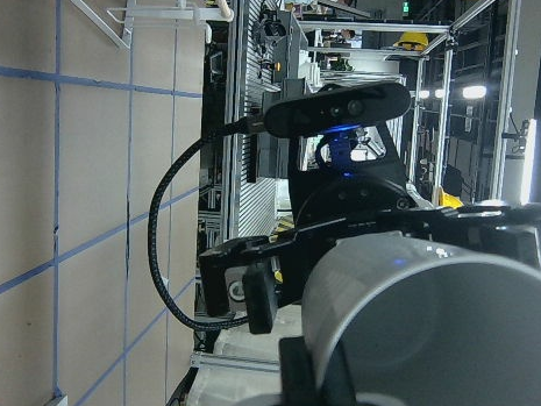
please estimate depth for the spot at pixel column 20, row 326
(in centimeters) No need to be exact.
65cm.
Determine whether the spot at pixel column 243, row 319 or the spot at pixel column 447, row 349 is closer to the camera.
The spot at pixel column 447, row 349.
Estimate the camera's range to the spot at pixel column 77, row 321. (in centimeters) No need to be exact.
80cm.
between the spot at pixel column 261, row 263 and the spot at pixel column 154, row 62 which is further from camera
The spot at pixel column 154, row 62.
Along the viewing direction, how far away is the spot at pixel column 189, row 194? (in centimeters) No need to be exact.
131cm.
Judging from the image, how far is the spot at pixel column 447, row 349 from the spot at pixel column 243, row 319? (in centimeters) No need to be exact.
9cm.
